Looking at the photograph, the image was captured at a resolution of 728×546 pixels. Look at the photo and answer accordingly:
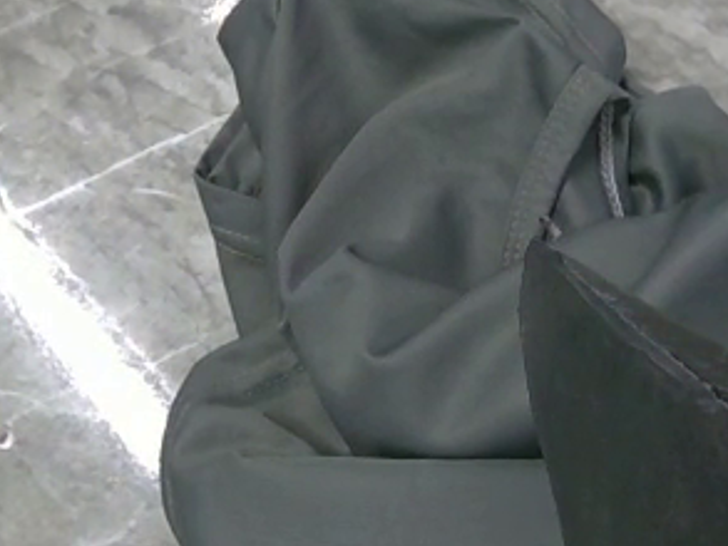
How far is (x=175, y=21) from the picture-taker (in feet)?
1.222

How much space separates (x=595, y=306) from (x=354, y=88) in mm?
220

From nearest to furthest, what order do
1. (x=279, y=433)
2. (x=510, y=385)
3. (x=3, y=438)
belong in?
(x=510, y=385) < (x=279, y=433) < (x=3, y=438)

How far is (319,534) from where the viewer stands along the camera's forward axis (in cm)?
28.7

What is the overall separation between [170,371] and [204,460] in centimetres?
5.6

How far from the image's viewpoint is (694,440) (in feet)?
0.303

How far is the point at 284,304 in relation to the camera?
0.303 meters

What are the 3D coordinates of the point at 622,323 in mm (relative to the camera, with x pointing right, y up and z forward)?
(29, -5, 114)

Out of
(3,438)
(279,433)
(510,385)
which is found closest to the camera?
(510,385)

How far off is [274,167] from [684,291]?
12.9cm

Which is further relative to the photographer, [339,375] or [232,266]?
[232,266]

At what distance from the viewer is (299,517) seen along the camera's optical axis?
11.35 inches

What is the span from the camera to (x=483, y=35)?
1.029 ft

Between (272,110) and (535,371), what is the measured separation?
0.640 ft

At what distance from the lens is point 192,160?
1.184 ft

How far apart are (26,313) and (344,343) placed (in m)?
0.140

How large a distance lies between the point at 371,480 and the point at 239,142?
0.134 metres

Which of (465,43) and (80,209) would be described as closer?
(465,43)

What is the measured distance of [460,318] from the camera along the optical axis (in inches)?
11.16

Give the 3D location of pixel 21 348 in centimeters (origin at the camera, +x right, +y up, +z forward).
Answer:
(-12.7, -2.8, 35.7)

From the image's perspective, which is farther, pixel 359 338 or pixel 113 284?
pixel 113 284

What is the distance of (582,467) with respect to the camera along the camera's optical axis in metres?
0.125

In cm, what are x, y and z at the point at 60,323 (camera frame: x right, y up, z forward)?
(-11.2, -1.9, 35.7)
